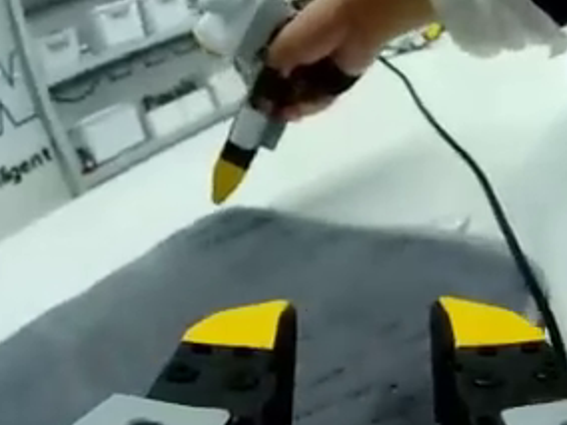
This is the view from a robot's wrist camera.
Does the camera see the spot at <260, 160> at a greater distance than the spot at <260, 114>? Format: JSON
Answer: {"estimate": true}
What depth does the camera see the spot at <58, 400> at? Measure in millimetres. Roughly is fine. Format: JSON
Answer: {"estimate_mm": 232}
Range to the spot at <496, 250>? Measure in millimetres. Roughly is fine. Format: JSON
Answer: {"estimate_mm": 194}
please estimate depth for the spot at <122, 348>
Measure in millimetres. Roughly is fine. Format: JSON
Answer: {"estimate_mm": 269}
